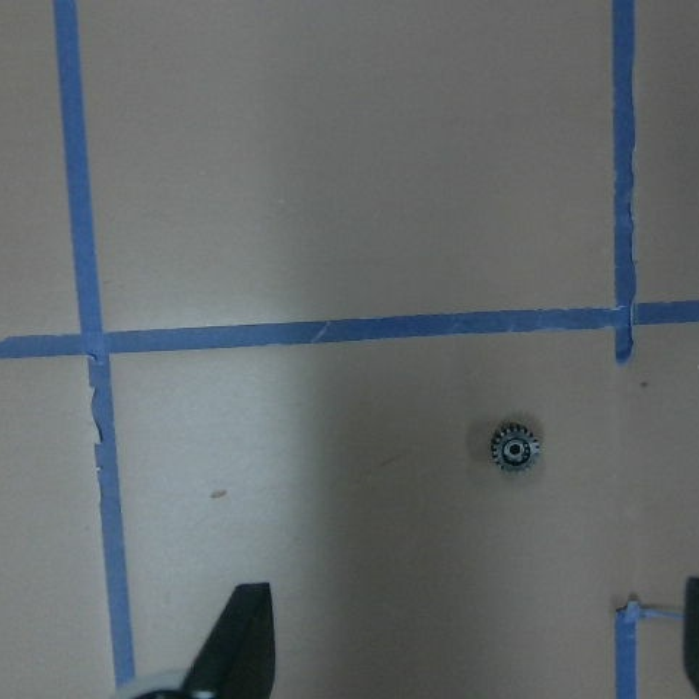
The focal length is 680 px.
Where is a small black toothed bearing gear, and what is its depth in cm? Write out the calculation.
Position in the image: (516, 447)
Endpoints: (496, 430), (530, 464)
Size in the image = sqrt((530 - 496)^2 + (464 - 430)^2) = 48 px
Real size ≈ 2.2 cm
Distance = focal length * real size / size in the image = 680 * 2.2 / 48 = 31.2 cm
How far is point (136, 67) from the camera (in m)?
0.298
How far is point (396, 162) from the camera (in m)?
0.303
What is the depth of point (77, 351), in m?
0.311
